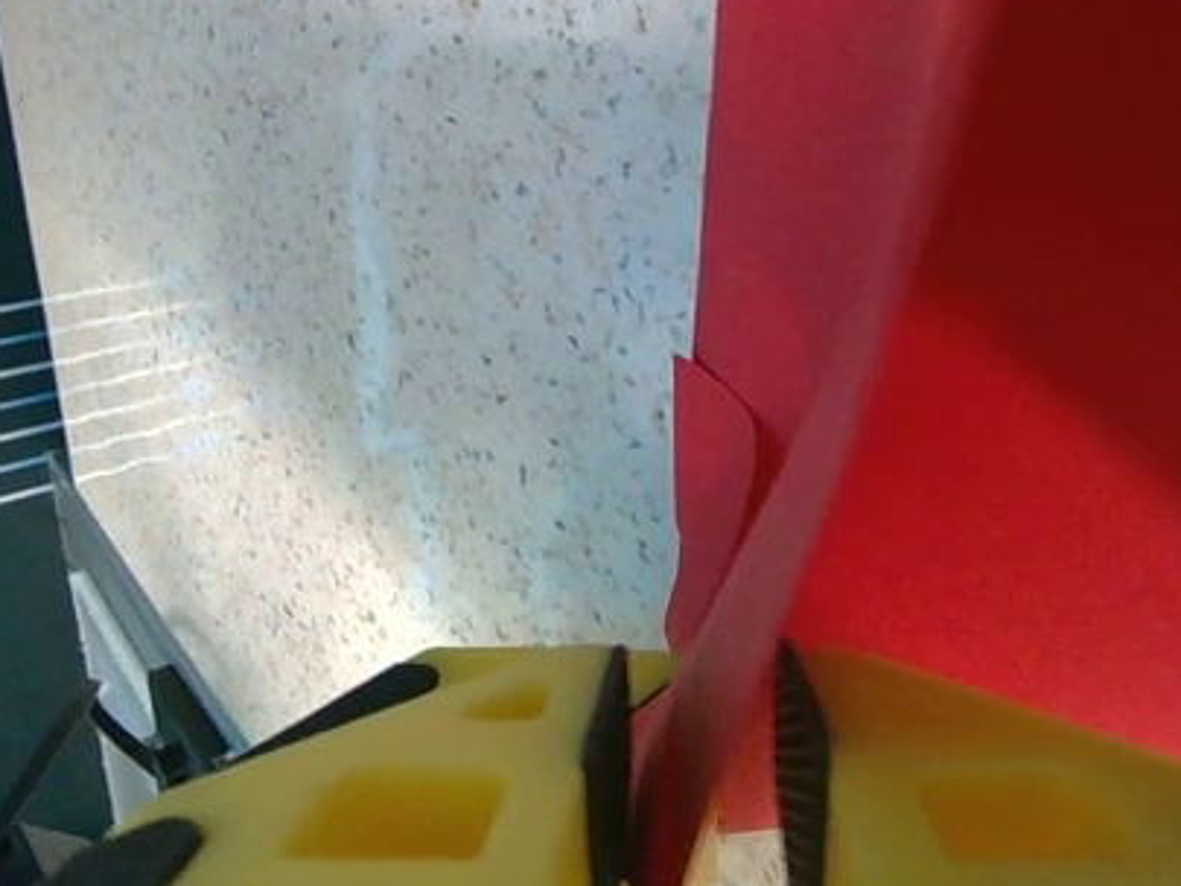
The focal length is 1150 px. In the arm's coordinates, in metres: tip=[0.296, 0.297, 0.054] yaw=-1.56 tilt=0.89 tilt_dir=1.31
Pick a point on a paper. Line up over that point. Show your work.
Paper: at (1150, 150)
Where the gripper would land: (1000, 548)
Gap right in the image ≈ 0.012 m
Gap up in the image ≈ 0.043 m
Image right, in the arm's axes = (cos(yaw), sin(yaw)) = (cos(-1.56), sin(-1.56)) = (0.011, -1.000)
Image up, in the arm's axes = (-sin(yaw), cos(yaw)) = (1.000, 0.011)
Move = gap right × image right + gap up × image up = 0.012 × (0.011, -1.000) + 0.043 × (1.000, 0.011) = (0.043, -0.012) m
Target = tip + move = (0.296, 0.297) + (0.043, -0.012) = (0.339, 0.285) m
Length of the move = √(0.043² + (-0.012)²) = 0.045 m
Lined up already (within 0.02 m)? 0.045 ≥ 0.02, so no
